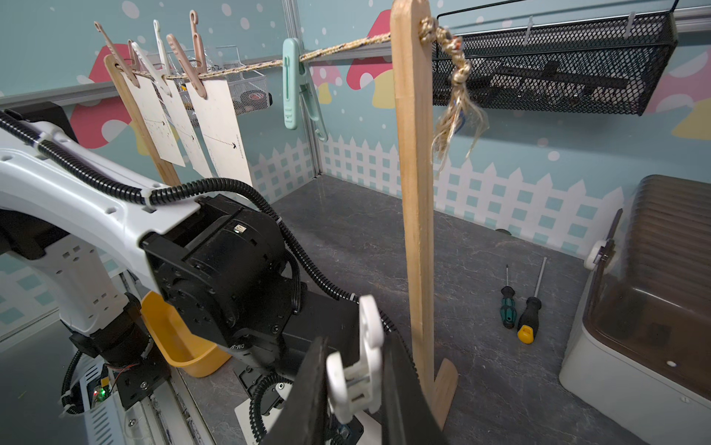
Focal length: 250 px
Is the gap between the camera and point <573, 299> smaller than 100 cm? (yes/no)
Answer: yes
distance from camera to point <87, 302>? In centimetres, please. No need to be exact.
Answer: 37 cm
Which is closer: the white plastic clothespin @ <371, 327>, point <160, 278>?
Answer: the white plastic clothespin @ <371, 327>
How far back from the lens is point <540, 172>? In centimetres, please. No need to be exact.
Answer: 60 cm
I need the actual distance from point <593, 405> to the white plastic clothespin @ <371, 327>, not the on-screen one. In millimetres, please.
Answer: 499 mm
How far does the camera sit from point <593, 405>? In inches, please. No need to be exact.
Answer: 14 in
